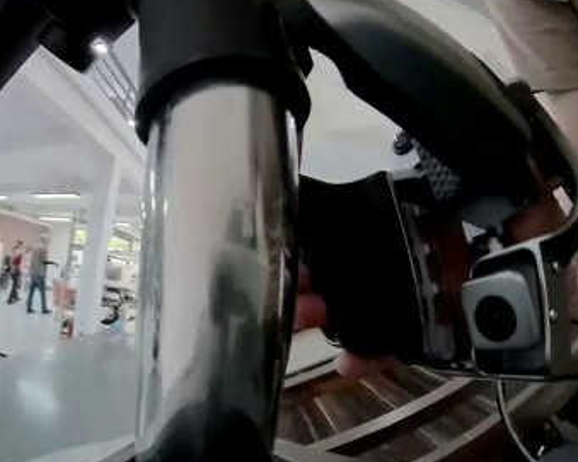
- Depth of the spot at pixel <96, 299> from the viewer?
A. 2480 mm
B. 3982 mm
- A
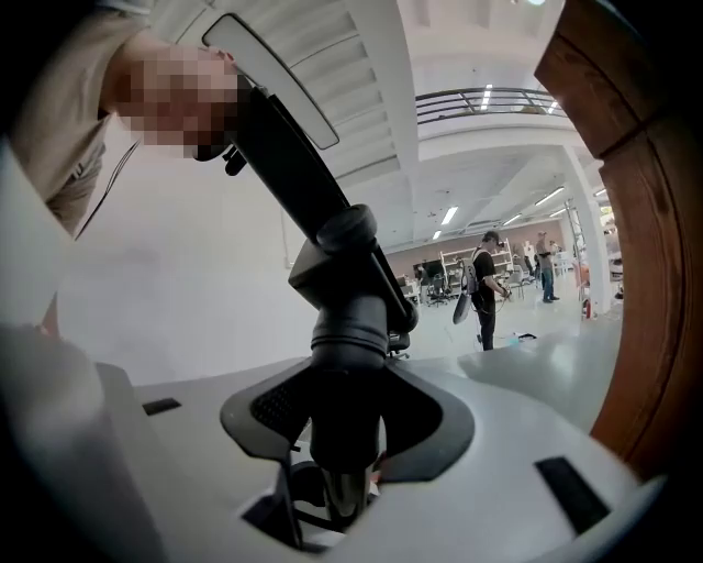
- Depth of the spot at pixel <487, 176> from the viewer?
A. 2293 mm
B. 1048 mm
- A
